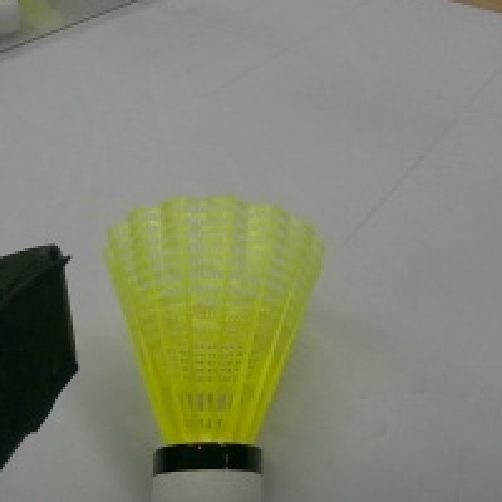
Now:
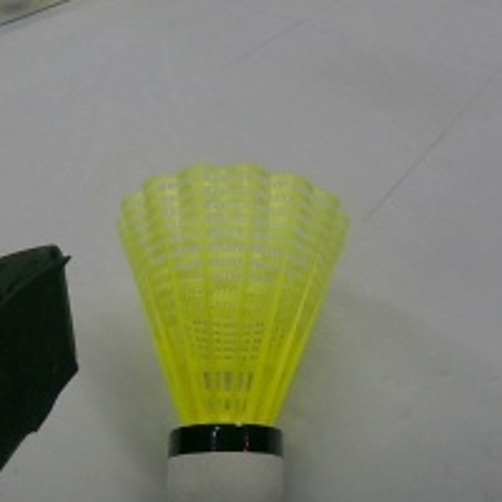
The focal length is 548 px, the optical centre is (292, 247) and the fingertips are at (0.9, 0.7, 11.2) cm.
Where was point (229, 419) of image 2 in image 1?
[211, 438]
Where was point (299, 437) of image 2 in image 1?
[279, 454]
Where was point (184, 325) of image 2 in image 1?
[167, 348]
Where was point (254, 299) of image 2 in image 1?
[234, 324]
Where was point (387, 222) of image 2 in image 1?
[367, 244]
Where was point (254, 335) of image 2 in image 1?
[235, 356]
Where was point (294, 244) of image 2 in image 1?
[271, 271]
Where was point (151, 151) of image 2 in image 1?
[139, 178]
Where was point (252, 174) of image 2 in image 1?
[230, 205]
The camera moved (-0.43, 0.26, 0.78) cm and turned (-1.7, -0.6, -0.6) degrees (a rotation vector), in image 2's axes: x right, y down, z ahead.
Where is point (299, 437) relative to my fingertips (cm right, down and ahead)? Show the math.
Same point in image 1: (279, 454)
Lens distortion: small
Corrected for the turn = (279, 454) rotated by (1.7, 0.6, 0.6) degrees = (283, 435)
Parallax in x = 283 - 299 = -16 px
Pixels from centre = 283 - 292 = -9 px
Depth = (focal length × move right - pixels from centre × move ahead) / parallax = (548 × (-0.43) - (-9) × 0.78) / (-16) = (-235.64 - (-7.02)) / (-16) = -228.62 / (-16) = 14.3 cm
Right of the camera = (x - centre x) × depth / focal length = (299 - 292) × 14.3 / 548 = 0.2 cm
Down from the camera = (y - centre y) × depth / focal length = (437 - 247) × 14.3 / 548 = 5.0 cm
From the fingertips = (right, down, depth) - fingertips = (0.2, 5.0, 14.3) - (0.9, 0.7, 11.2) = (-0.7, 4.3, 3.1) cm
Between the fingers? no
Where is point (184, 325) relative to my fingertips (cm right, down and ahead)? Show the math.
Same point in image 1: (167, 348)
Lens distortion: small
Corrected for the turn = (167, 348) rotated by (1.7, 0.6, 0.6) degrees = (173, 330)
Parallax in x = 173 - 184 = -11 px
Pixels from centre = 173 - 292 = -119 px
Depth = (focal length × move right - pixels from centre × move ahead) / parallax = (548 × (-0.43) - (-119) × 0.78) / (-11) = (-235.64 - (-92.82)) / (-11) = -142.82 / (-11) = 13.0 cm
Right of the camera = (x - centre x) × depth / focal length = (184 - 292) × 13.0 / 548 = -2.6 cm
Down from the camera = (y - centre y) × depth / focal length = (325 - 247) × 13.0 / 548 = 1.9 cm
From the fingertips = (right, down, depth) - fingertips = (-2.6, 1.9, 13.0) - (0.9, 0.7, 11.2) = (-3.5, 1.2, 1.8) cm
Between the fingers? maybe
